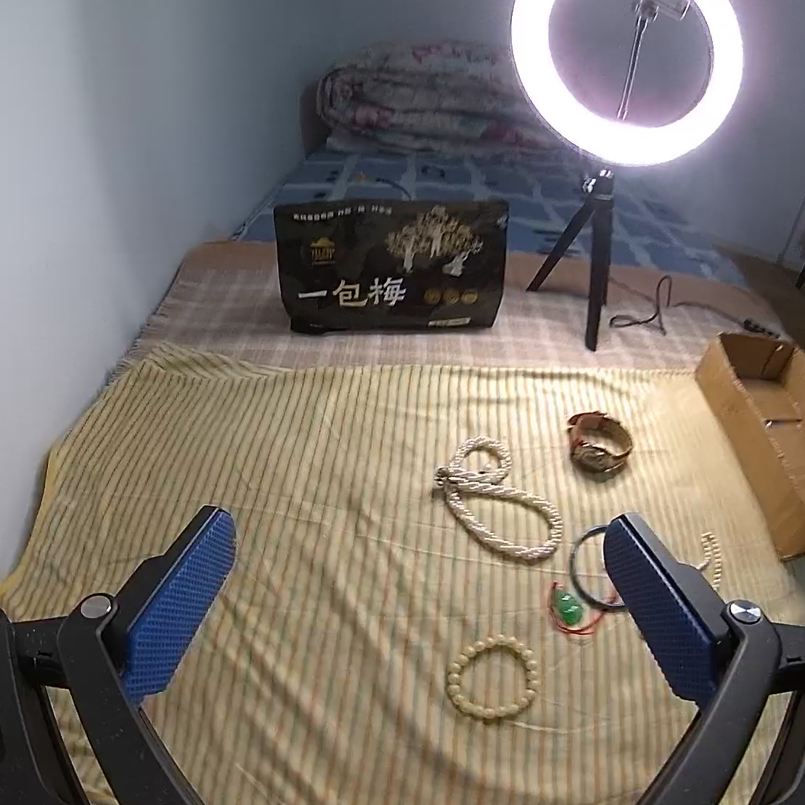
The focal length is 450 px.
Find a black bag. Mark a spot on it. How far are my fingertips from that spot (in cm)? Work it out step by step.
Where the fingertips would meet: pixel (413, 503), depth ≈ 13.1 cm
Black bag: pixel (358, 263), depth ≈ 44.8 cm
Forward = object depth − fingertip depth = 44.8 − 13.1 = 31.7 cm
Right of the fingertips ≈ -5.7 cm
Down from the fingertips ≈ -16.1 cm
Straight-line distance = √(forward² + right² + down²) = √(31.7² + (-5.7)² + (-16.1)²) = 36.0 cm
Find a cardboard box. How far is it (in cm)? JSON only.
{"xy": [777, 382], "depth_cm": 45.8}
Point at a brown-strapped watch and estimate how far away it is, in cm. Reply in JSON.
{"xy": [592, 456], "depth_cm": 36.5}
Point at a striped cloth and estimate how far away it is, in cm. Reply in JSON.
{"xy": [305, 713], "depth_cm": 22.1}
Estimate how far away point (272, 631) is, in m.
0.259
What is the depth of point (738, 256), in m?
1.634
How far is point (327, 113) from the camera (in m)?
0.994
